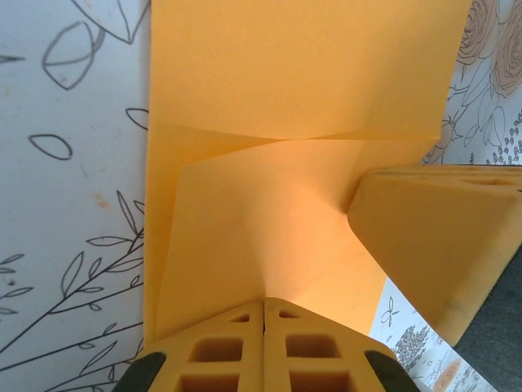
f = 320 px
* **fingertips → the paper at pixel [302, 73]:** 66 mm
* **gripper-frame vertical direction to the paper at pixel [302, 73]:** up
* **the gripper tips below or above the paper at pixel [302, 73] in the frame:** below
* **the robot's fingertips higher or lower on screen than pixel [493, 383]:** higher
